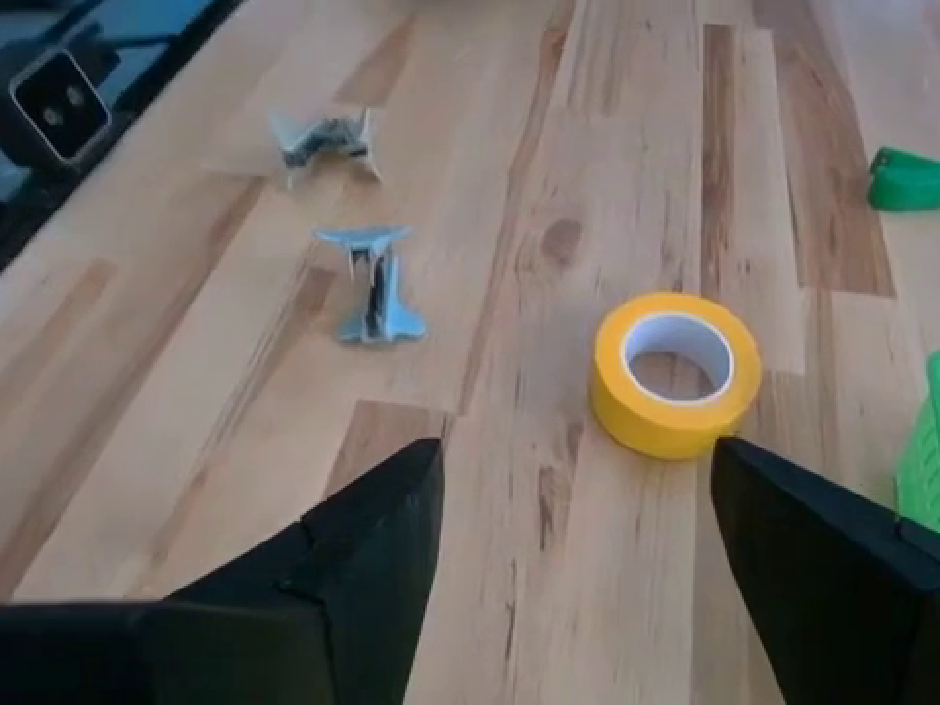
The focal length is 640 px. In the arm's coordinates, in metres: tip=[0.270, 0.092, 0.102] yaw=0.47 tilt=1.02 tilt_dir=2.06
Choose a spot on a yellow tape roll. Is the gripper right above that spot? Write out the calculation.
Yellow tape roll: pixel (676, 373)
Spot straight below the gripper: (571, 639)
Offset right in the image ~ 0.046 m
Offset up in the image ~ 0.102 m
Image right, in the arm's axes = (cos(yaw), sin(yaw)) = (cos(0.47), sin(0.47)) = (0.892, 0.453)
Image up, in the arm's axes = (-sin(yaw), cos(yaw)) = (-0.453, 0.892)
Move = offset right * image right + offset up * image up = 0.046 * (0.892, 0.453) + 0.102 * (-0.453, 0.892) = (-0.005, 0.112) m
New position = tip + move = (0.270, 0.092) + (-0.005, 0.112) = (0.265, 0.204) m
Distance to move = sqrt((-0.005)**2 + 0.112**2) = 0.112 m
Lined up (within 0.02 m)? 0.112 >= 0.02, so no
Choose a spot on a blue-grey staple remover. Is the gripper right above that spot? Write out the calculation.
Blue-grey staple remover: pixel (380, 316)
Spot straight below the gripper: (571, 639)
Offset right in the image ~ -0.076 m
Offset up in the image ~ 0.123 m
Image right, in the arm's axes = (cos(yaw), sin(yaw)) = (cos(0.47), sin(0.47)) = (0.892, 0.453)
Image up, in the arm's axes = (-sin(yaw), cos(yaw)) = (-0.453, 0.892)
Move = offset right * image right + offset up * image up = -0.076 * (0.892, 0.453) + 0.123 * (-0.453, 0.892) = (-0.124, 0.075) m
New position = tip + move = (0.270, 0.092) + (-0.124, 0.075) = (0.146, 0.167) m
Distance to move = sqrt((-0.124)**2 + 0.075**2) = 0.145 m
Lined up (within 0.02 m)? 0.145 >= 0.02, so no
